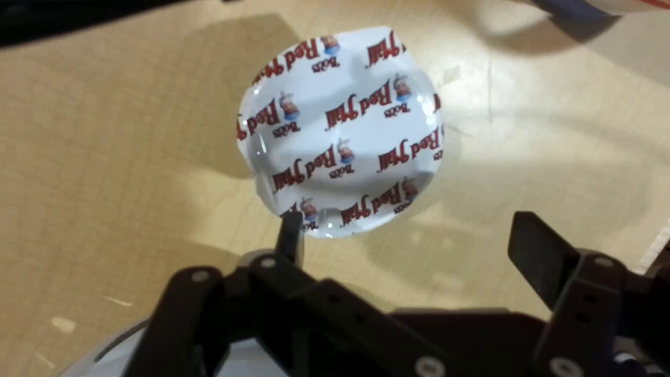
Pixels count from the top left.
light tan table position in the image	(131, 131)
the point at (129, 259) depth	11 in
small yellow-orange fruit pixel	Small yellow-orange fruit not found
